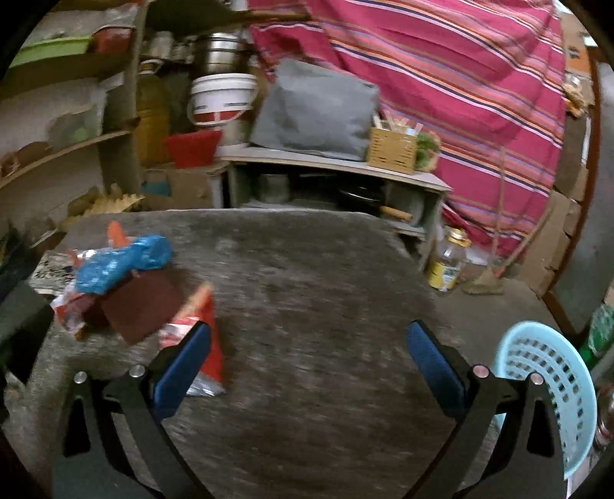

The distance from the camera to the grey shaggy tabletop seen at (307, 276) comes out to 29.9 cm.
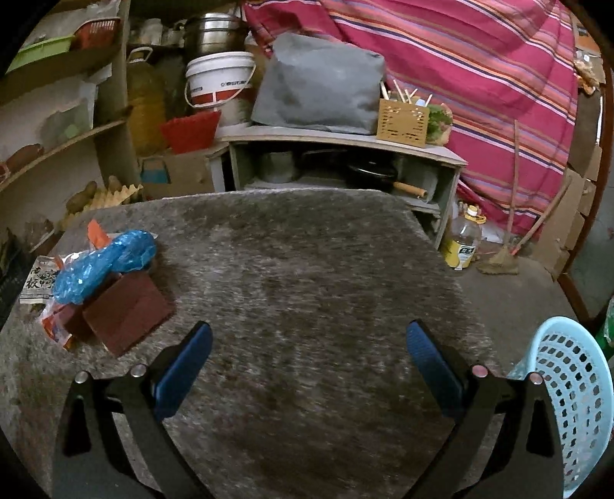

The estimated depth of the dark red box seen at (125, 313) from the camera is 16.6 cm.
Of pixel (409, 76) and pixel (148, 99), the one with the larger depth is pixel (409, 76).
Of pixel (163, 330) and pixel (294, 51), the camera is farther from pixel (294, 51).
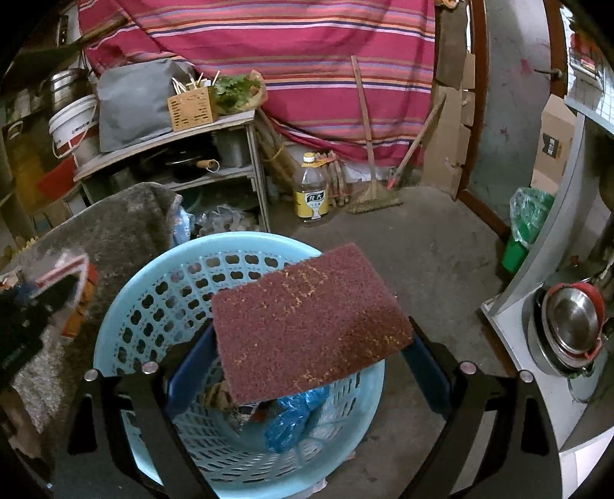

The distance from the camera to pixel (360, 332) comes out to 9.3 cm.
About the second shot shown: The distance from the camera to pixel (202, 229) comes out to 31.6 cm.
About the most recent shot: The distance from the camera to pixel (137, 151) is 59.0 cm.
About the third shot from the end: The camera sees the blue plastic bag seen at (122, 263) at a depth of 18.2 cm.
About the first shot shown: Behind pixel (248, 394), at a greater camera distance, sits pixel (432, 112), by 66.8 cm.
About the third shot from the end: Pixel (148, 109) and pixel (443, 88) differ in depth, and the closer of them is pixel (148, 109).
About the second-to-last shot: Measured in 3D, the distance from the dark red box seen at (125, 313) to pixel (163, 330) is 4.2 cm.
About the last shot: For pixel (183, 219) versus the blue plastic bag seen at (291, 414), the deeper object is pixel (183, 219).
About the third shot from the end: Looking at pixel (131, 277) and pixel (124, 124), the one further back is pixel (124, 124).
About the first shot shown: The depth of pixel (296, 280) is 29.0 cm.
